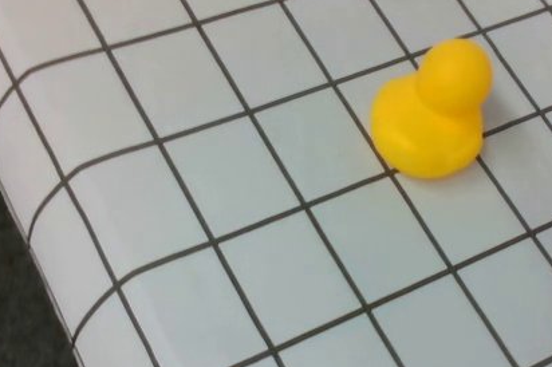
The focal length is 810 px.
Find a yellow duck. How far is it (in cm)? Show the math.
Location: (433, 111)
Endpoints: (419, 177), (439, 43)
Size in the image = √((439 - 419)² + (177 - 43)²) = 135 px
Actual size ≈ 6.3 cm
Depth = focal length × actual size / size in the image = 810 × 6.3 / 135 = 37.8 cm
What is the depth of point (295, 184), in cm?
39.0
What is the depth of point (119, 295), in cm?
35.1
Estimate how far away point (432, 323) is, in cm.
37.3
